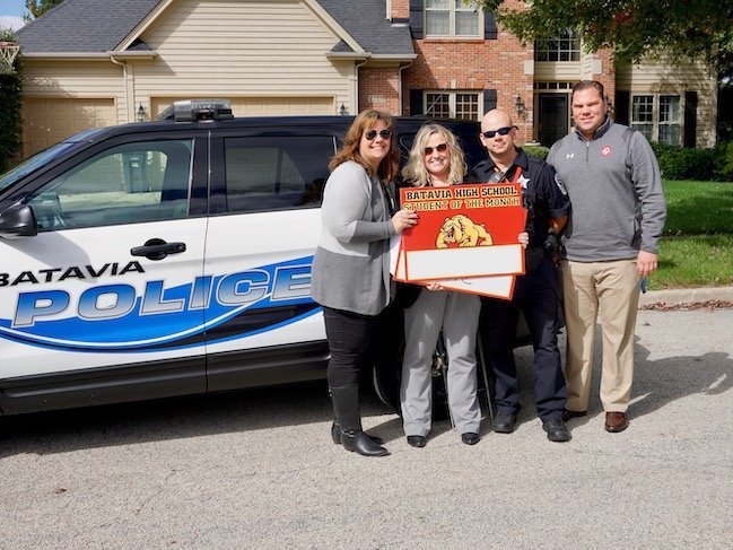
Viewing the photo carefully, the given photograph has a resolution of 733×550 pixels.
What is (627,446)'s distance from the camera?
4681 mm

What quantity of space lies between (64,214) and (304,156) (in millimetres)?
1385

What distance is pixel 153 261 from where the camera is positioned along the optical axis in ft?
14.9

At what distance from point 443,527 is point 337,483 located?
0.73 metres

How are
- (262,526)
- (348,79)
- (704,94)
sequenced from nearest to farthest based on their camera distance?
(262,526), (348,79), (704,94)

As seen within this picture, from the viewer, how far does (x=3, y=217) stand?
423cm

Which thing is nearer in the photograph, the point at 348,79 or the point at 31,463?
the point at 31,463

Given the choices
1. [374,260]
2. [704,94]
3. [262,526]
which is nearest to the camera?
[262,526]

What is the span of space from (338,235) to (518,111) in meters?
20.5

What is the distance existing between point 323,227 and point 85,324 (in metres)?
1.36

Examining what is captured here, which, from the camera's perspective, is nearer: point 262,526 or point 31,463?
point 262,526

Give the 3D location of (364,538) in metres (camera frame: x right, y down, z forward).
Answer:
(-0.01, 1.13, 3.62)

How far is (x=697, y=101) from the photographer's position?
26.3 m

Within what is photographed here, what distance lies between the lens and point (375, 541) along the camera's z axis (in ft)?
11.8

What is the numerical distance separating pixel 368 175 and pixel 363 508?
5.60 ft

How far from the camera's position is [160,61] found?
2111 centimetres

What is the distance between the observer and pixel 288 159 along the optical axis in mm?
4967

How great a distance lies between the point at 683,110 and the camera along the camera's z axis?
86.0 feet

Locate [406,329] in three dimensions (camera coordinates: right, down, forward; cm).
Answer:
(23, 31, 478)

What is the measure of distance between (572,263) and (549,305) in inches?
11.3

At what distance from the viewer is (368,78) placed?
22.4 meters

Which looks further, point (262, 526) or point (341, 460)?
point (341, 460)

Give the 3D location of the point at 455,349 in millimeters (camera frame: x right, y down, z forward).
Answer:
(511, 427, 4802)
